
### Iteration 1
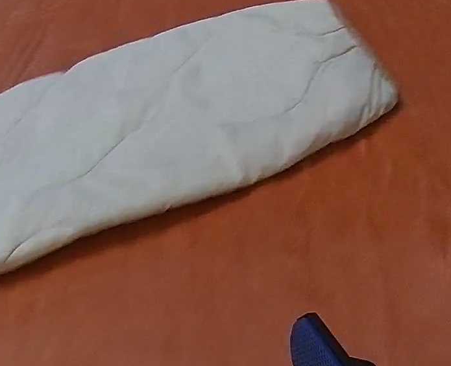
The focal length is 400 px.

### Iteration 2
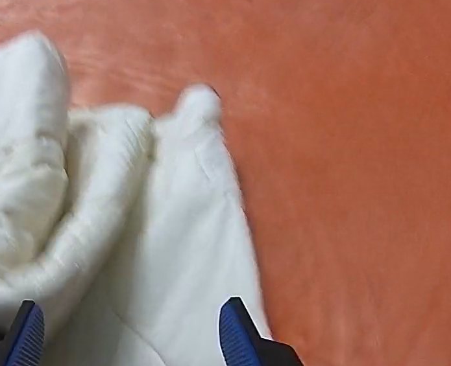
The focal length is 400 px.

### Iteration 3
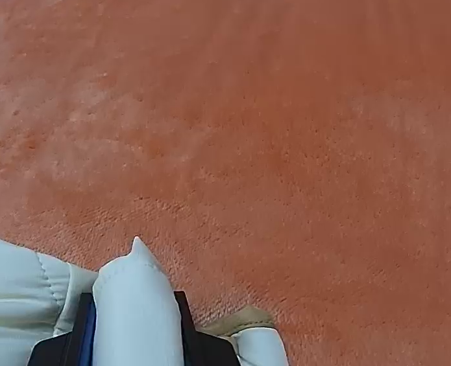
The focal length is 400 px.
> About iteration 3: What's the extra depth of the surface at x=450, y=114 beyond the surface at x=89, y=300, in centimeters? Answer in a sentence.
The distance from the camera to the surface at x=450, y=114 exceeds that to the surface at x=89, y=300 by 6.8 cm.
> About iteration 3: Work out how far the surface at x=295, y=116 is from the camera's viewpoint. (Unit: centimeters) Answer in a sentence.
Looking through the camera, the surface at x=295, y=116 is about 16.7 cm away.
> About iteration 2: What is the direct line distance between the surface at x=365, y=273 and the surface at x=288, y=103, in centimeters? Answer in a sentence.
In the real scene, the surface at x=365, y=273 and the surface at x=288, y=103 are separated by 18.9 cm, point to point.
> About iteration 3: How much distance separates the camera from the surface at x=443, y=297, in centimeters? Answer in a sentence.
The range from the camera to the surface at x=443, y=297 is 10.8 cm.
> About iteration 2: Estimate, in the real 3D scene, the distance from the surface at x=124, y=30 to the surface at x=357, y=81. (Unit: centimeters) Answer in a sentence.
The 3D distance between the surface at x=124, y=30 and the surface at x=357, y=81 comes to 35.0 cm.
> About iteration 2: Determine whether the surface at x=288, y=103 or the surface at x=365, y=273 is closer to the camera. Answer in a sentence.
In the comparison between the surface at x=288, y=103 and the surface at x=365, y=273, the closer to the camera is the surface at x=365, y=273.
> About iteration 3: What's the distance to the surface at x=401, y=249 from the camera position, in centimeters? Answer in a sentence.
Measured from the camera, the surface at x=401, y=249 is 12.0 cm away.
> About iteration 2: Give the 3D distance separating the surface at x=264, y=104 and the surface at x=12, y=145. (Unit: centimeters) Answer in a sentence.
The straight-line distance between the surface at x=264, y=104 and the surface at x=12, y=145 is 25.2 cm.
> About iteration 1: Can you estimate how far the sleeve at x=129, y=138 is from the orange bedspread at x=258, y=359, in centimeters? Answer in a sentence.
Measured point to point, the orange bedspread at x=258, y=359 and the sleeve at x=129, y=138 are 13.5 cm apart.
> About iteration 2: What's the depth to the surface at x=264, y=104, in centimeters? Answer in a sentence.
The picture puts the surface at x=264, y=104 at a depth of 38.7 cm.
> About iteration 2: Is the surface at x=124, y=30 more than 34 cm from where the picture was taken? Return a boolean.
true
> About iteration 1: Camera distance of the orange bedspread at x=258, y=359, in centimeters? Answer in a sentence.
The camera sees the orange bedspread at x=258, y=359 at a depth of 14.8 cm.
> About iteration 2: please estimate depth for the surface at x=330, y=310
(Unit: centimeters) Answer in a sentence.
The surface at x=330, y=310 has a depth from the camera of 24.7 cm.
